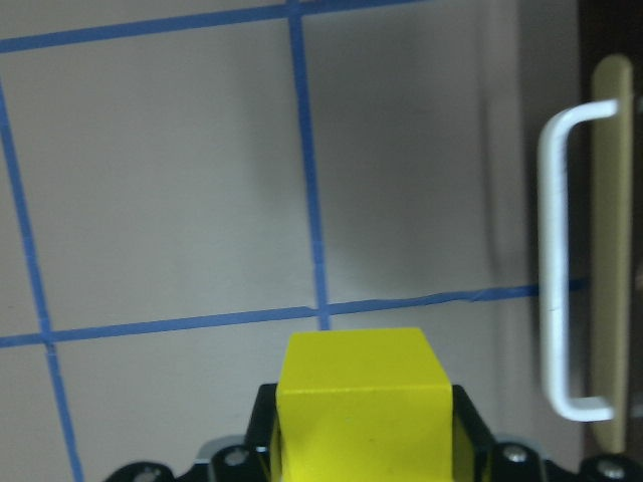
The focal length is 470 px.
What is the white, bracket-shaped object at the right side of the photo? It is a handle.
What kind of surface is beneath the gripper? A pale surface with blue lines
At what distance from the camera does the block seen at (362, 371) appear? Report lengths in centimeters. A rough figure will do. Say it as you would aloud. fourteen centimetres
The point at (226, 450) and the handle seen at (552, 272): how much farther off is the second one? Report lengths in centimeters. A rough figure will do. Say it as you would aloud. nineteen centimetres
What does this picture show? A gripper with a bright yellow block at its jaws is above a pale surface marked with a grid of blue lines, with a white handle at the right.
